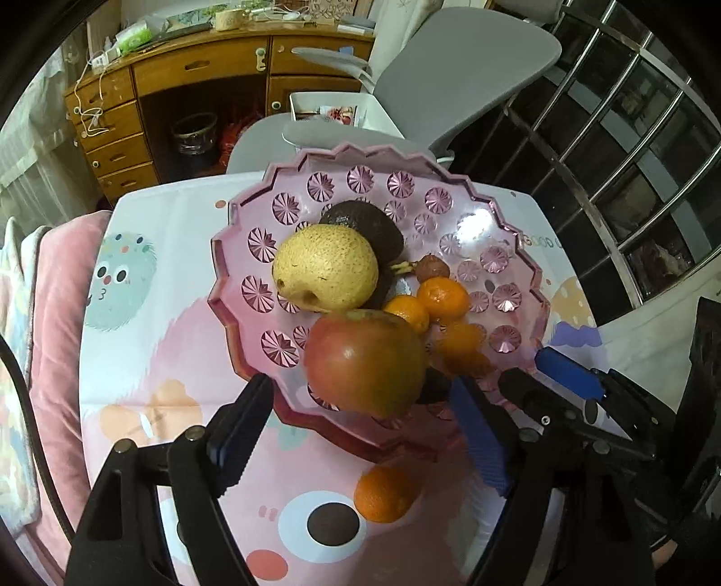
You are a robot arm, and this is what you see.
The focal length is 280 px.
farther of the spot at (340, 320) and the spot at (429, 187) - the spot at (429, 187)
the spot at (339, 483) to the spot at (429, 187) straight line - 11.4 in
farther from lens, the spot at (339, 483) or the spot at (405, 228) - the spot at (405, 228)
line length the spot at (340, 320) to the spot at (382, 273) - 4.5 in
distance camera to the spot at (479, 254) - 10.3 in
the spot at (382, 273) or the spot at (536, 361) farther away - the spot at (382, 273)
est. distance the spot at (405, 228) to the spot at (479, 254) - 3.2 in
